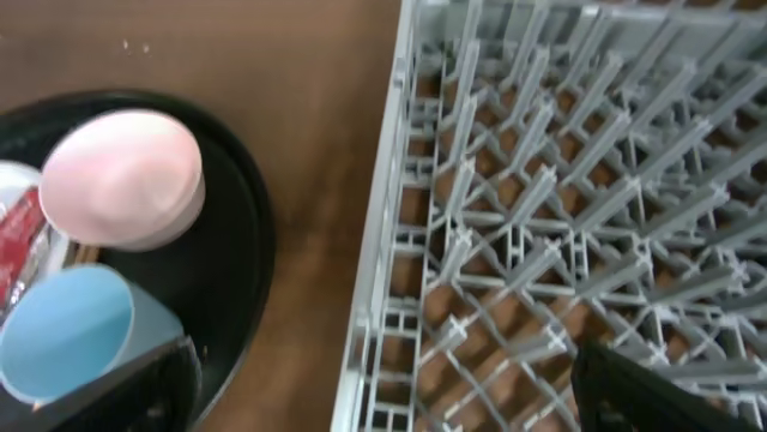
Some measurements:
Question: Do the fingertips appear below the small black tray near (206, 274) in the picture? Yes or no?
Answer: Yes.

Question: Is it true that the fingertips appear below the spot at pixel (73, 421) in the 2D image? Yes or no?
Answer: No.

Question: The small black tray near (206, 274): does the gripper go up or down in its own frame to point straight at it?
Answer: Down.

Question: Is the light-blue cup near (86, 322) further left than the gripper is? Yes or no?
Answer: Yes.

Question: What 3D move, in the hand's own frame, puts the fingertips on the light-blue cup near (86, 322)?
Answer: Left 20.4 cm, down 10.7 cm, forward 13.8 cm.

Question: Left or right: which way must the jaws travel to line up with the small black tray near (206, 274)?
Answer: left

